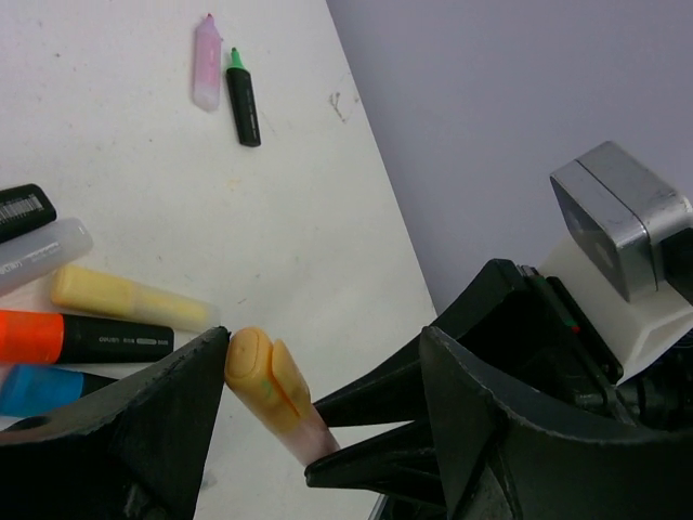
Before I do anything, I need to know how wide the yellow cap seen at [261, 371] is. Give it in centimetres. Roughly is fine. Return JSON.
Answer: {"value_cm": 2}
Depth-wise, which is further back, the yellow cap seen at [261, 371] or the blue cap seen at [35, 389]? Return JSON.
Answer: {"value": "blue cap"}
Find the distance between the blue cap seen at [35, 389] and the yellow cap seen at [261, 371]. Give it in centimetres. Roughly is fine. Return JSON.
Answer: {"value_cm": 16}
